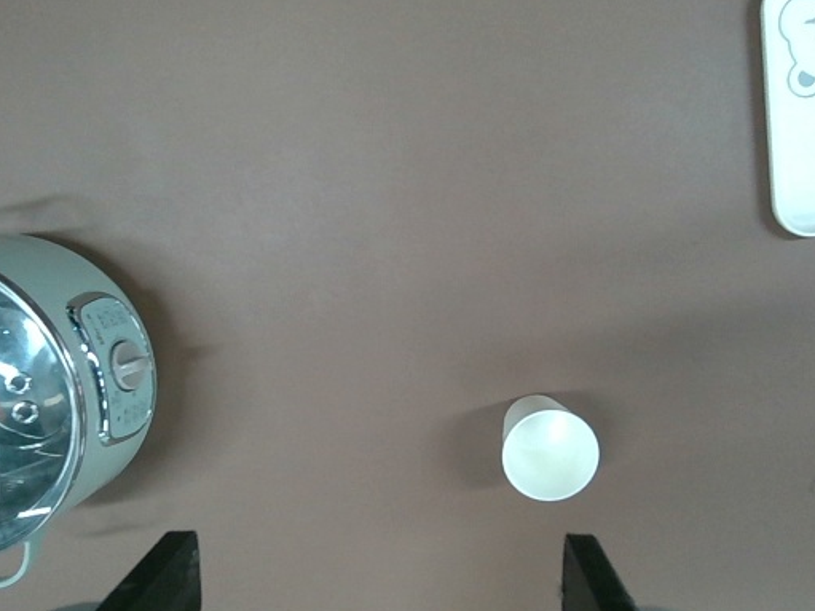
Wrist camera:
Q: Distance the end effector must still advance to come level with the cup at column 551, row 447? I need it in meters. A rough figure will do.
A: Roughly 0.32 meters ahead of the tips.
Q: Tell me if the cup at column 551, row 447 is further right than the fingers. Write 1 for yes and 0 for no.
A: 1
